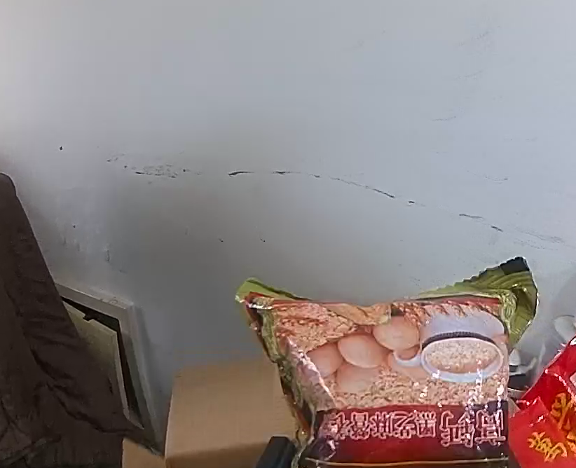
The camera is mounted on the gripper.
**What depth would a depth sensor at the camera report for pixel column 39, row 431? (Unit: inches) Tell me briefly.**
Close to 22.4 inches.

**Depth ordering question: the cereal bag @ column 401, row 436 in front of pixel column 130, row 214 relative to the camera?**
Yes.

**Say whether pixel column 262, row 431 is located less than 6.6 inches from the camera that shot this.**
No.

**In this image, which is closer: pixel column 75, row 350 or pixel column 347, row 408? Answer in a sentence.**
Pixel column 347, row 408 is closer.

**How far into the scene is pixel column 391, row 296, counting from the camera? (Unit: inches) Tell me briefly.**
About 21.0 inches from the camera.

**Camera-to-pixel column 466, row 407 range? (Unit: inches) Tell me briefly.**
Maybe 3.1 inches.

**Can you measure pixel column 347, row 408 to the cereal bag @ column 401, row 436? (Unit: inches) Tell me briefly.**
Around 0.5 inches.

